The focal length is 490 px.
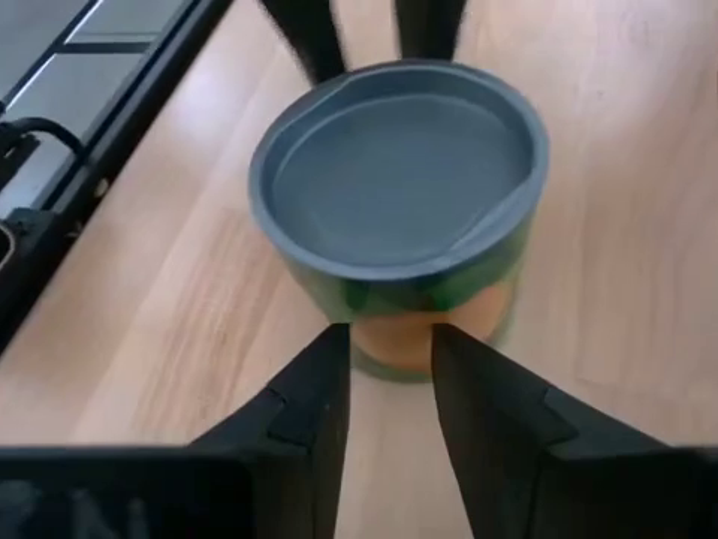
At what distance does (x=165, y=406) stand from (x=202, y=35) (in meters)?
0.203

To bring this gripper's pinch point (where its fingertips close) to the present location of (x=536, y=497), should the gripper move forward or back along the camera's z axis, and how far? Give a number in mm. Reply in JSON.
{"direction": "back", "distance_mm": 44}

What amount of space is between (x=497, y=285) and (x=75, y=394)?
13.5 centimetres

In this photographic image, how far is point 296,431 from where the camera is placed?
62 mm

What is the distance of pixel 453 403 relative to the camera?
9.8 cm

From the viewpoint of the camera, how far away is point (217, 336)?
15.6 centimetres

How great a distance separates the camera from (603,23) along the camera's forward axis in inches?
8.11

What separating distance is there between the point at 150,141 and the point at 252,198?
0.137m

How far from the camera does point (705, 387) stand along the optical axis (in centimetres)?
12.2

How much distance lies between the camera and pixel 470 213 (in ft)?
0.343

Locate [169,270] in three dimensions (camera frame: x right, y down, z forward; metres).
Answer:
(-0.068, 0.000, 0.175)

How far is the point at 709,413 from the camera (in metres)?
0.119

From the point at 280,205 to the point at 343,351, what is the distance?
0.041m

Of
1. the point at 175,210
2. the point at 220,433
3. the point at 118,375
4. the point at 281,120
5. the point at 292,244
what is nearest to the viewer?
the point at 220,433

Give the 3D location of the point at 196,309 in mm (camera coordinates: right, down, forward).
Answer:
(-55, 13, 163)

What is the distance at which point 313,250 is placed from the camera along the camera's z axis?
0.353 ft

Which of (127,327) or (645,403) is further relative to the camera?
(127,327)

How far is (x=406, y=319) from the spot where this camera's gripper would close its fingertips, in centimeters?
0.9

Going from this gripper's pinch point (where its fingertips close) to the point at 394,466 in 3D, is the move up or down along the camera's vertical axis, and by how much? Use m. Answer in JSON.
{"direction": "down", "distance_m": 0.032}

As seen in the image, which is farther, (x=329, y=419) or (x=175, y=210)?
(x=175, y=210)

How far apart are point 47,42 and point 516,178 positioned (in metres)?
2.081

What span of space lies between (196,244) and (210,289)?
0.022m

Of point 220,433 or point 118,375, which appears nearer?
point 220,433

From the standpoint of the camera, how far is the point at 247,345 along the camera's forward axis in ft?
0.500

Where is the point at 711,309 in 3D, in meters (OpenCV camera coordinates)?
(0.095, 0.011, 0.133)

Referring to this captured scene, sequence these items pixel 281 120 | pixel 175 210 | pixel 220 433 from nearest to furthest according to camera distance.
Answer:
pixel 220 433 → pixel 281 120 → pixel 175 210

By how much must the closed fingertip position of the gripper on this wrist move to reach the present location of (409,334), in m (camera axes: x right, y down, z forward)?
(0.003, -0.004, 0.002)
